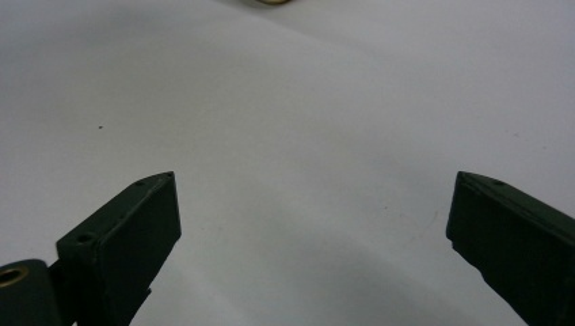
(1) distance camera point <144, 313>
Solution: 12.4 centimeters.
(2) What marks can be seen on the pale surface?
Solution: A few tiny dark specks
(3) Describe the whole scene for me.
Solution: The camera looks down on a pale, mostly empty surface with soft shading across it. An open gripper reaches in from the lower left and lower right. A small part of a brass-colored, curved object shows at the top edge.
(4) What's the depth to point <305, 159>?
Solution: 17.0 centimeters.
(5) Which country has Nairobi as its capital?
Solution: Kenya
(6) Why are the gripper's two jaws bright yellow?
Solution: The jaws aren't bright yellow; they are a very dark, nearly black color.
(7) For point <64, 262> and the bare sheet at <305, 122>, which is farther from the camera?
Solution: The bare sheet at <305, 122>.
